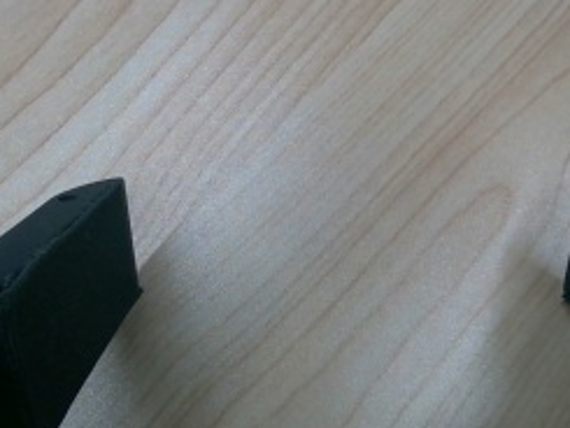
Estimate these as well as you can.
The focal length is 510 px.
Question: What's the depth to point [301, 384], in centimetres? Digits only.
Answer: 9.2

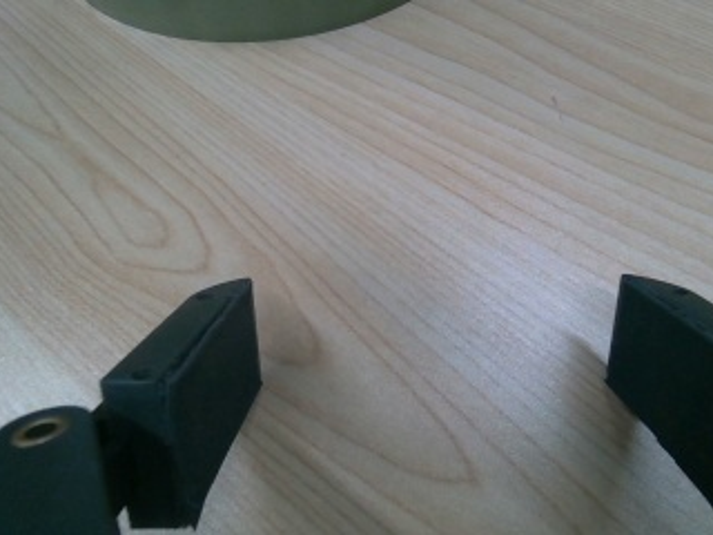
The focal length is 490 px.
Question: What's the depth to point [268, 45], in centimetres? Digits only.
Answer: 15.6

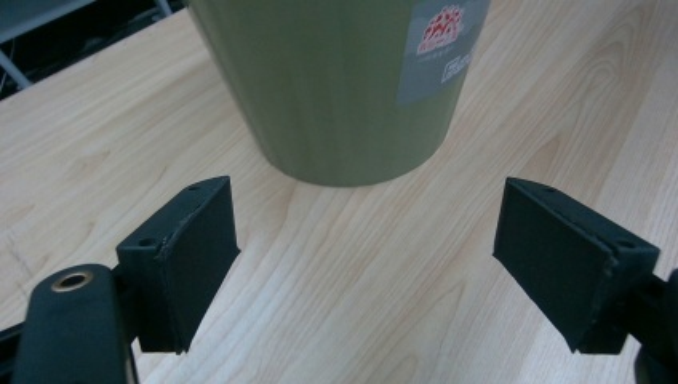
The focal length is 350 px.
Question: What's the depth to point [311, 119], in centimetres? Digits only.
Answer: 19.6

